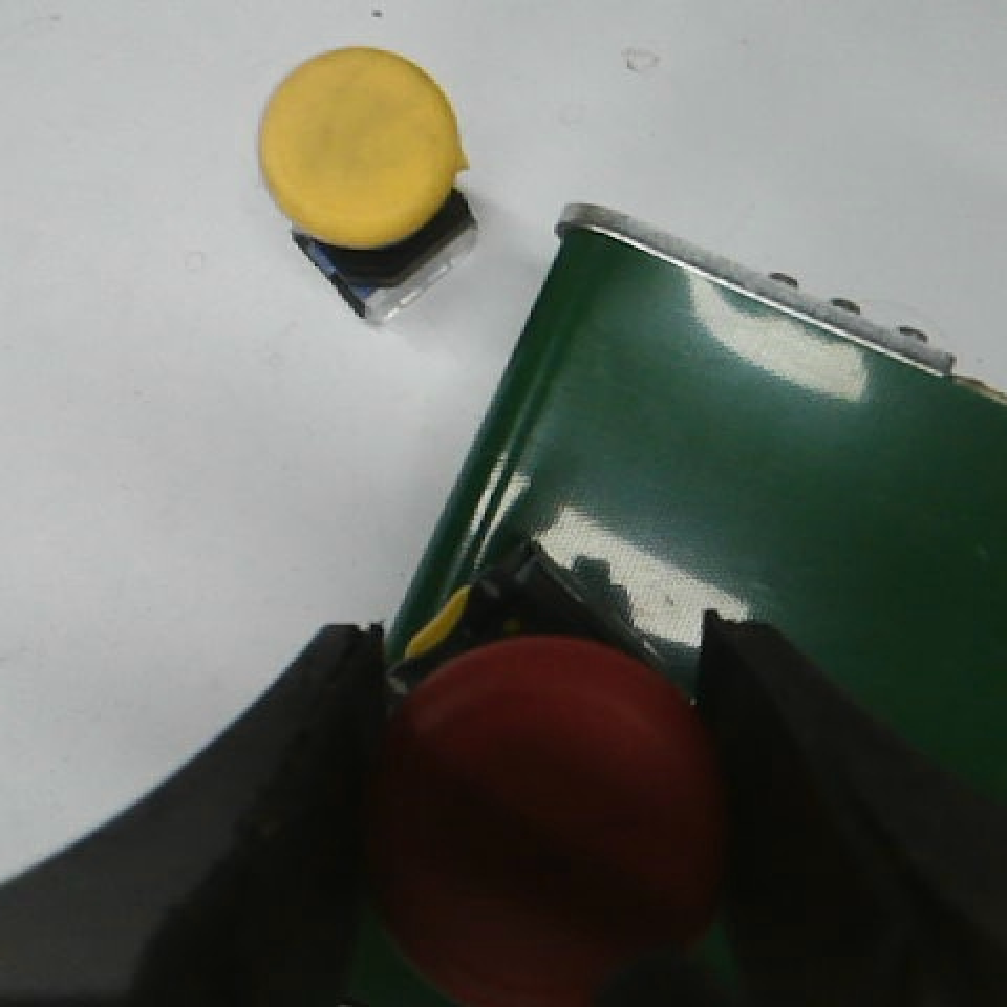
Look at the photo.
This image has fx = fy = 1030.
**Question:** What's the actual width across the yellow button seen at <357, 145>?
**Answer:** Maybe 0.037 meters.

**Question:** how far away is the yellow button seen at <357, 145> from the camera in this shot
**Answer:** Roughly 0.194 meters.

